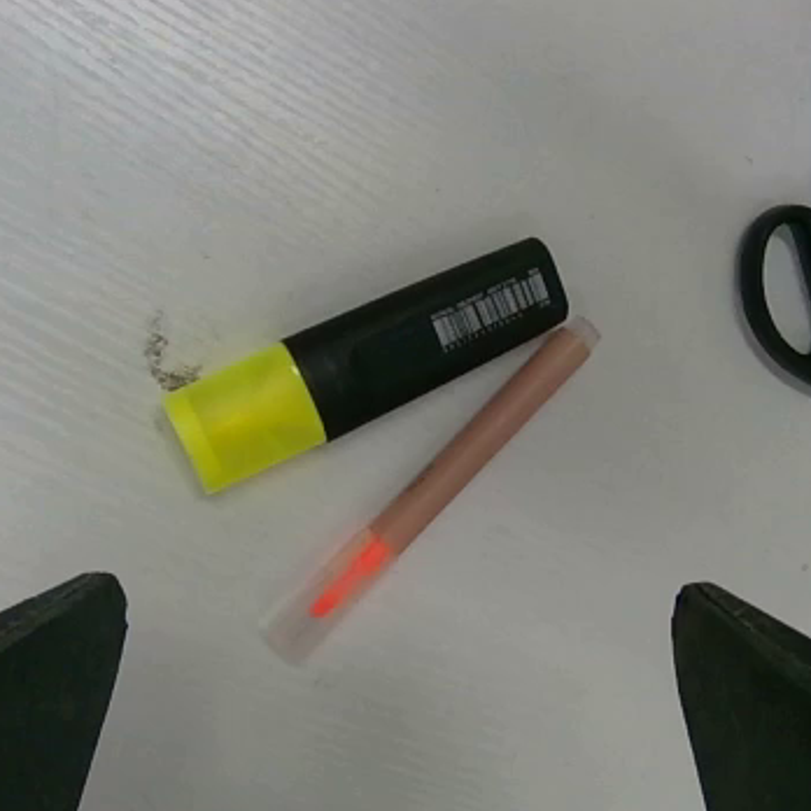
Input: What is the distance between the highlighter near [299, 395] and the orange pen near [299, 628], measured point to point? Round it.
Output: ~0.06 m
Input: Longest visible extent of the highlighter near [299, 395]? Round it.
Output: ~0.10 m
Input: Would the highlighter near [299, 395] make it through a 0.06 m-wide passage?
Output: Yes
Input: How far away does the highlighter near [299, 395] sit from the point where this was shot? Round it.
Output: ~0.22 m
